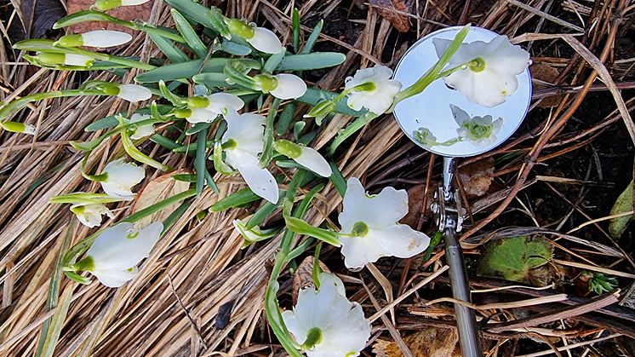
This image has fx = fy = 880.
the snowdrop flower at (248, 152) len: 3.3cm
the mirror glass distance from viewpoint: 34.1cm
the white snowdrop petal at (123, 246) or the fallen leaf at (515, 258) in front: The white snowdrop petal
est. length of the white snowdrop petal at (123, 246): 2.6cm
